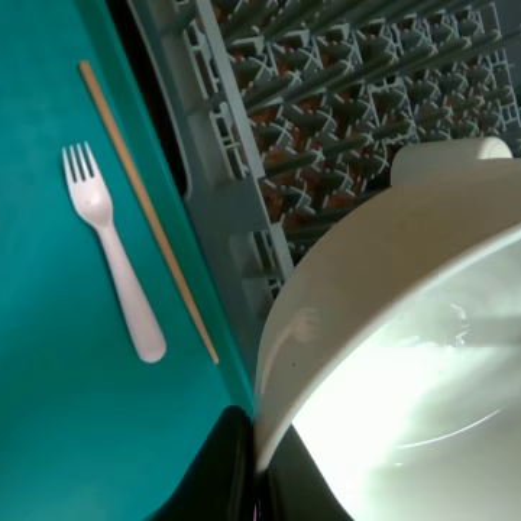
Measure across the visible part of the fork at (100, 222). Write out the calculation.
Real size ≈ 16.0 cm
Endpoints: (72, 147), (153, 362)
Size in pixels = √((153 - 72)² + (362 - 147)²) = 230 px
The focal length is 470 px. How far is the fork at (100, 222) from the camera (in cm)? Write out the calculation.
Depth = focal length × real size / size in pixels = 470 × 16.0 / 230 = 32.7 cm
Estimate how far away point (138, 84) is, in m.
0.34
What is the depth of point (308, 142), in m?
0.41
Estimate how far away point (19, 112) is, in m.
0.30
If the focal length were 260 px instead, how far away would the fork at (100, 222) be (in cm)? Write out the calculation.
Depth = focal length × real size / size in pixels = 260 × 16.0 / 230 = 18.1 cm
